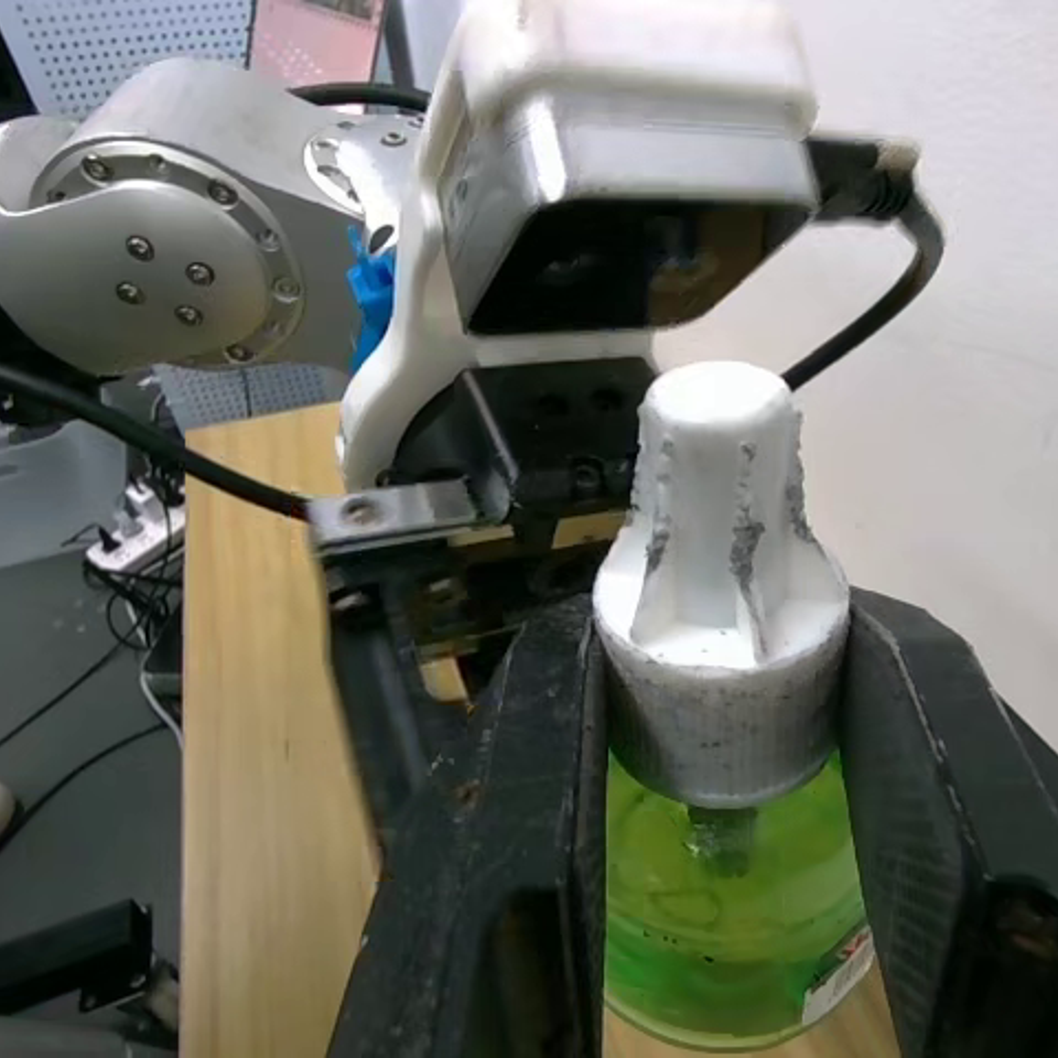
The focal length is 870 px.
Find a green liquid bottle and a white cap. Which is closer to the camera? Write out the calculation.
Green liquid bottle: pixel (739, 935), depth ≈ 10.3 cm
White cap: pixel (719, 594), depth ≈ 8.2 cm
Compare the depths: 8.2 < 10.3
Answer: white cap
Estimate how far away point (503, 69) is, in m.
0.090
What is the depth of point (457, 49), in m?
0.099
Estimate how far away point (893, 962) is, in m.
0.073
